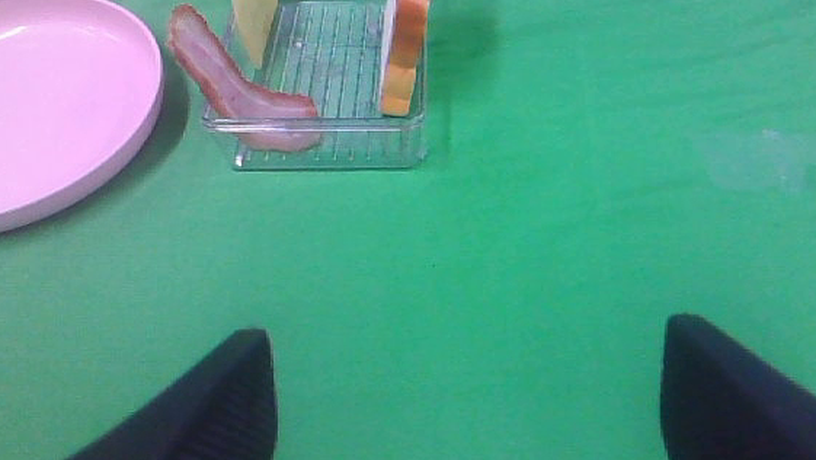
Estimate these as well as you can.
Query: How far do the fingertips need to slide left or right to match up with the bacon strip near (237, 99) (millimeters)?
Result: left 129 millimeters
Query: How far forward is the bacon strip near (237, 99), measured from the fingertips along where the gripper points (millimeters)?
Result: around 339 millimeters
